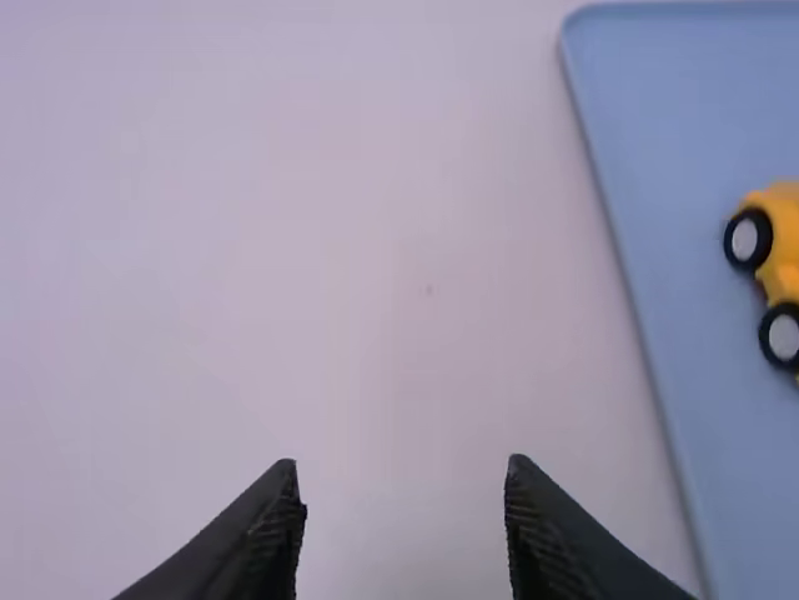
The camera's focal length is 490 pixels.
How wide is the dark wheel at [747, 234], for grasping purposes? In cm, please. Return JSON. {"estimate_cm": 2}
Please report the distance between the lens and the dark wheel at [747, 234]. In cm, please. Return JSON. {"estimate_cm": 22}
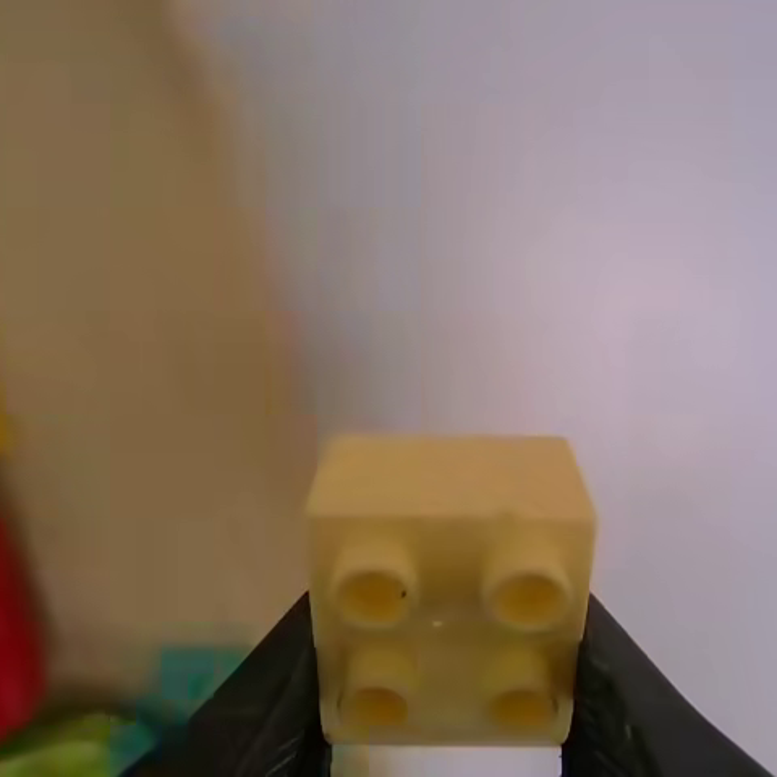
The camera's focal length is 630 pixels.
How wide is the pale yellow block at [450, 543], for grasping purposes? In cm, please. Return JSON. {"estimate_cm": 3}
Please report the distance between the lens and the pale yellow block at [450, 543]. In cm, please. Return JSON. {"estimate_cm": 7}
